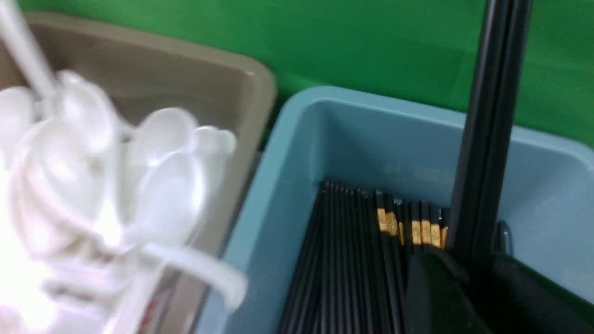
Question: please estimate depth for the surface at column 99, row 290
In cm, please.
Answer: The depth of the surface at column 99, row 290 is 22.7 centimetres.

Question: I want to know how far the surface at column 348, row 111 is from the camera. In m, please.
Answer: The surface at column 348, row 111 appears at a camera distance of 0.312 metres.

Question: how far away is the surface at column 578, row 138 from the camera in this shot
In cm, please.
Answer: The surface at column 578, row 138 is at a depth of 30.2 centimetres.

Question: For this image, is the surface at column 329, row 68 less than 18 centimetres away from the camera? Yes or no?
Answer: No.

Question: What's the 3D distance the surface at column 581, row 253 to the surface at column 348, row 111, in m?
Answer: From the surface at column 581, row 253 to the surface at column 348, row 111 it is 0.180 metres.

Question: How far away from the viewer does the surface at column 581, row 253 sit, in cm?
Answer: From where the picture was taken, the surface at column 581, row 253 is about 27.2 centimetres away.

